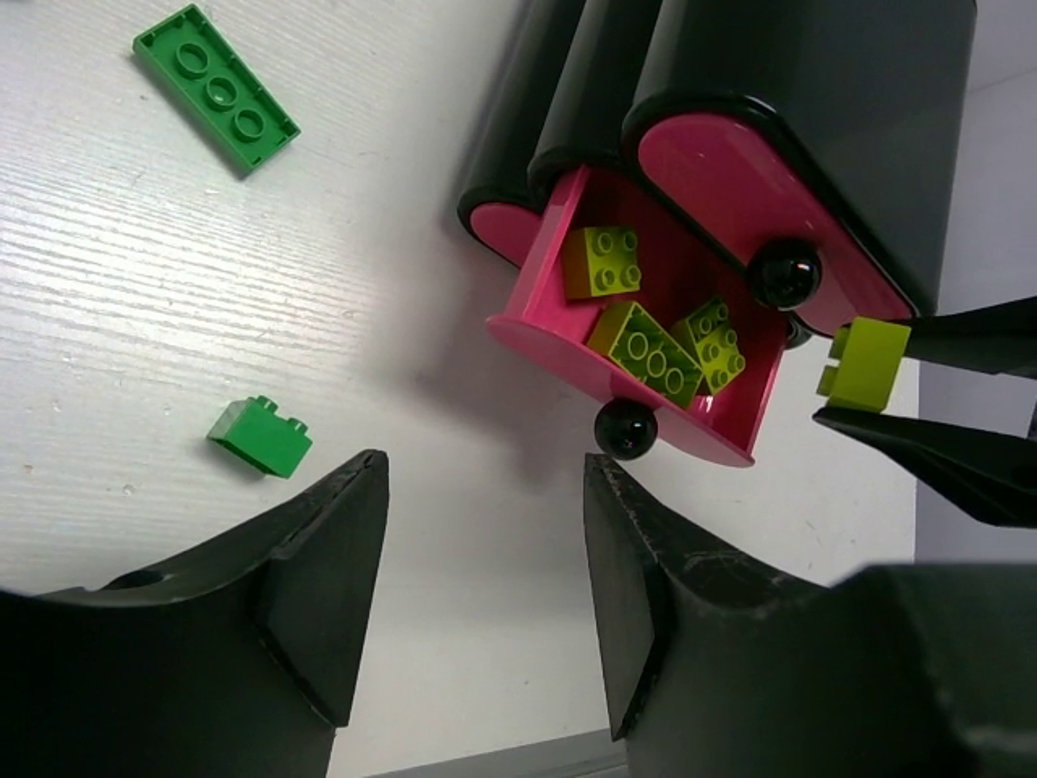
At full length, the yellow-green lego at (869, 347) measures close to 35 mm.
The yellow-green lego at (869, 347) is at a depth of 237 mm.
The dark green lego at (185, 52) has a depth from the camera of 268 mm.
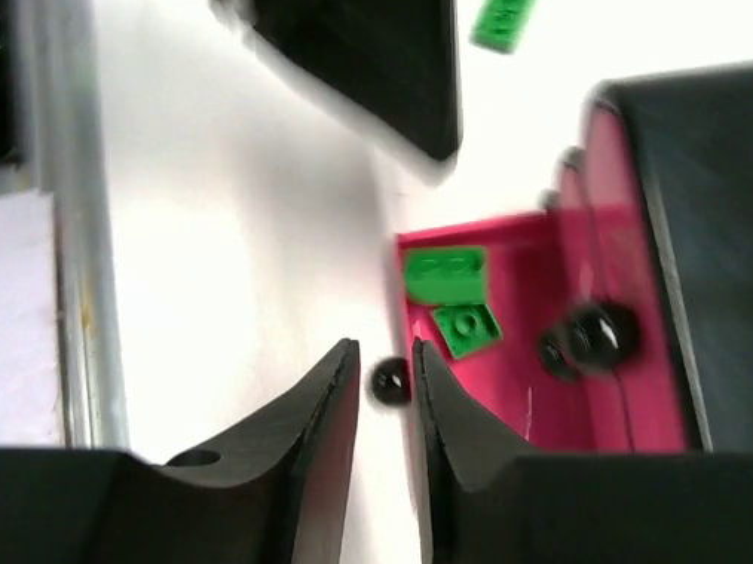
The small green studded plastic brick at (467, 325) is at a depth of 350 mm.
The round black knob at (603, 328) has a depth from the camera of 210 mm.
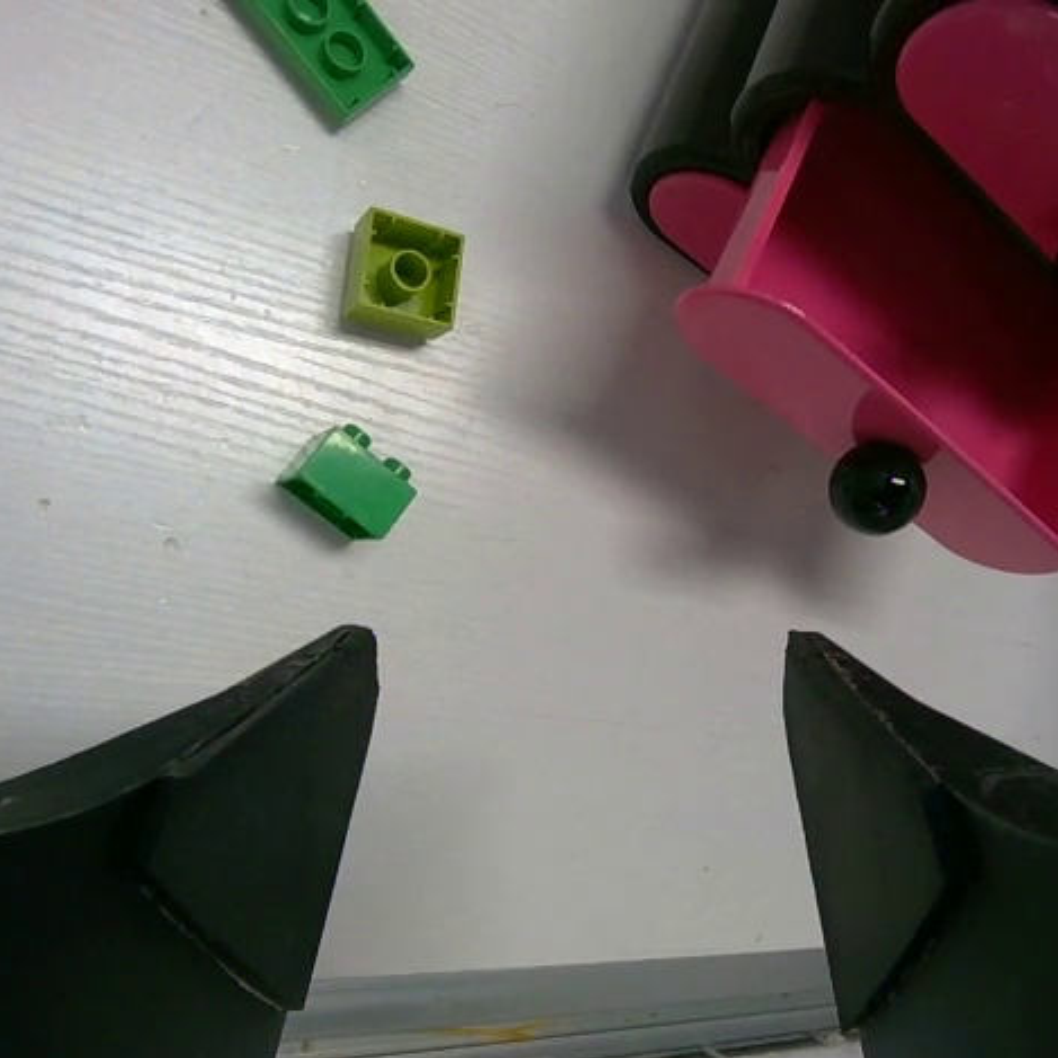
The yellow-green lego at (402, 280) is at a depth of 295 mm.
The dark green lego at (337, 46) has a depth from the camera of 284 mm.
